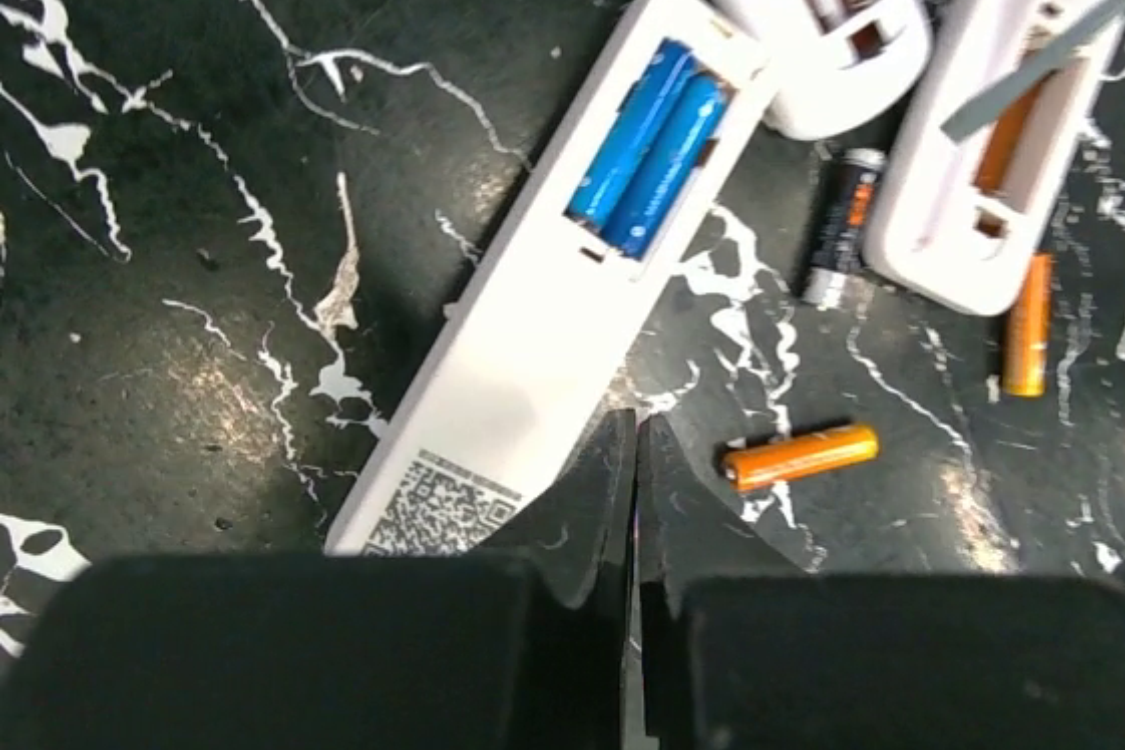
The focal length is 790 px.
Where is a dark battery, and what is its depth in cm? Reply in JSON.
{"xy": [835, 261], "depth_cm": 20.4}
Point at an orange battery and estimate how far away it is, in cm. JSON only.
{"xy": [791, 460], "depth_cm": 20.9}
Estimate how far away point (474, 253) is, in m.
0.181
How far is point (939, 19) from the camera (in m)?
0.212
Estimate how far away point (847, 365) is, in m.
0.221
